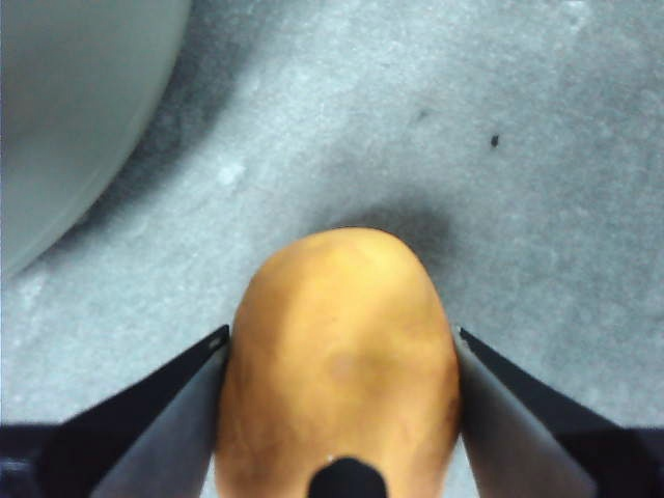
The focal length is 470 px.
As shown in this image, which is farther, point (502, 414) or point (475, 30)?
point (475, 30)

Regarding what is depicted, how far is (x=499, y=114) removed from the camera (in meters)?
0.15

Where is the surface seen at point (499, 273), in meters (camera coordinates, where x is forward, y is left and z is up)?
(0.151, -0.051, -0.008)

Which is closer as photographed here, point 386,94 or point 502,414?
point 502,414

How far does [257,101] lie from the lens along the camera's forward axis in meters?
0.16

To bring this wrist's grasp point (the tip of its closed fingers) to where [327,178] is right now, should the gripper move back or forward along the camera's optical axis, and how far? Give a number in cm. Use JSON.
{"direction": "forward", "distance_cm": 2.3}

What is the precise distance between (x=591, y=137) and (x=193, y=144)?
130 millimetres

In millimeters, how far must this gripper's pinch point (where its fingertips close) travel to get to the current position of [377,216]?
44

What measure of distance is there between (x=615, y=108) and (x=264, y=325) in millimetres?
128

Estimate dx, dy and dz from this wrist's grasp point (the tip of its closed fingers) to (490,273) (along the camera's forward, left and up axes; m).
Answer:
(0.018, -0.049, 0.018)

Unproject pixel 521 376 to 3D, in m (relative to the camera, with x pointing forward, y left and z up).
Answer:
(0.101, -0.039, -0.028)

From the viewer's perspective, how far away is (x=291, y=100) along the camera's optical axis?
0.16 m

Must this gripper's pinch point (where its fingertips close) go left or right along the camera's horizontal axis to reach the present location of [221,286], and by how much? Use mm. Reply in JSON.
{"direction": "left", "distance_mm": 41}

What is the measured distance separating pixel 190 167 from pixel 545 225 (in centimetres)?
11.9

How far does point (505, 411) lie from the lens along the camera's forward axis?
0.09m

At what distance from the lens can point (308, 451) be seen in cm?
8.6

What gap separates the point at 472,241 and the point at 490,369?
5.7 centimetres

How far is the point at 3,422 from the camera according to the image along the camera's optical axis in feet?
0.55

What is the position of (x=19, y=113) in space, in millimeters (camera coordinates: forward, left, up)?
(125, 85, 36)

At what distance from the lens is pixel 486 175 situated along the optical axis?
151 millimetres

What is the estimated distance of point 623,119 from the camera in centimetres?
14.7

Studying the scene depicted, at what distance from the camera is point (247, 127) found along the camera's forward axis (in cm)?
15.9

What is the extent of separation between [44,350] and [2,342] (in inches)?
0.65

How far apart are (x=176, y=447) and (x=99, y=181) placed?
3.06 inches

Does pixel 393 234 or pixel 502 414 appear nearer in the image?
pixel 502 414
